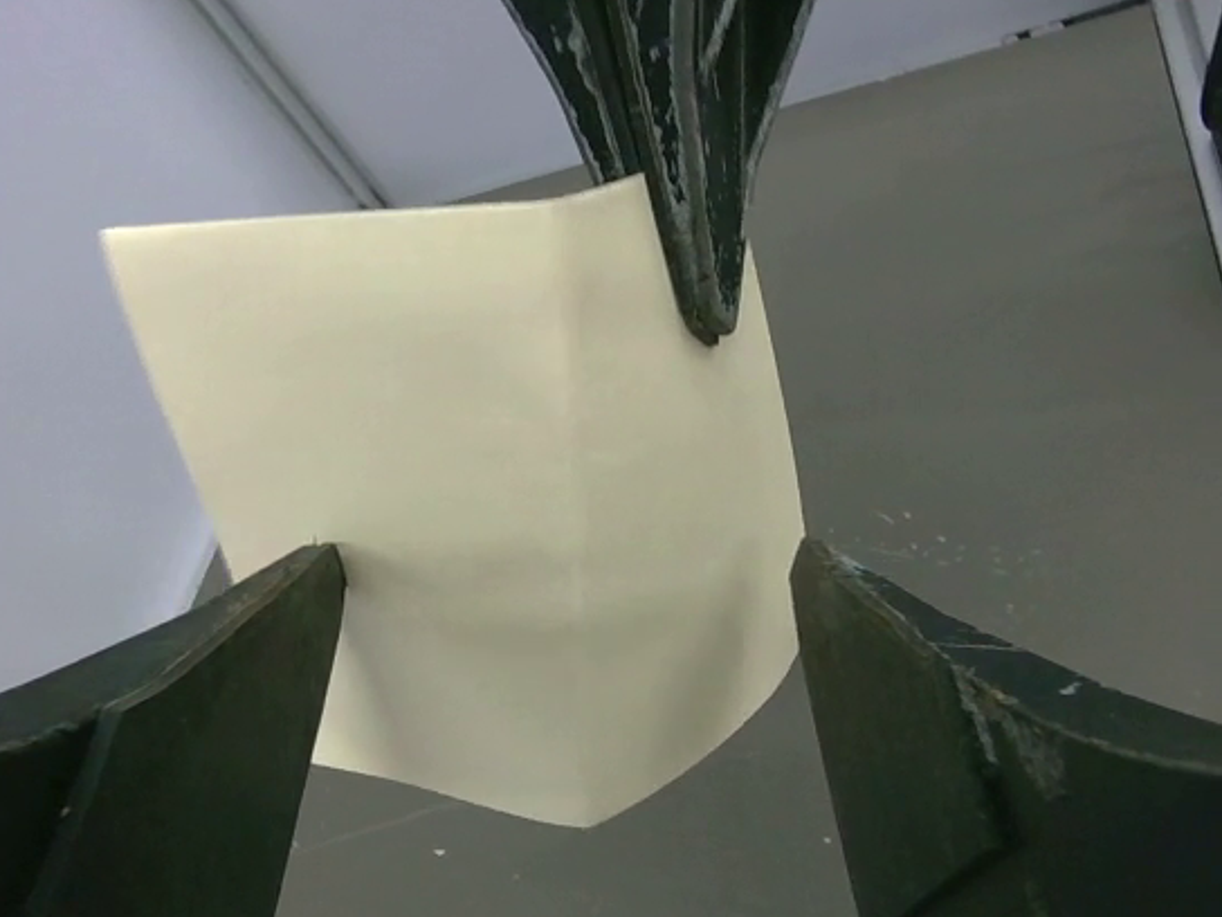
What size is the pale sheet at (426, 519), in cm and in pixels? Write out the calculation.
Actual size: about 11.0 cm
Opposite edges: (220, 540), (797, 482)
Size in pixels = sqrt((797 - 220)^2 + (540 - 482)^2) = 580 px
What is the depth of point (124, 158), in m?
0.735
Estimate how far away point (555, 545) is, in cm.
13.2
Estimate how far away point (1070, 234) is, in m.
0.517
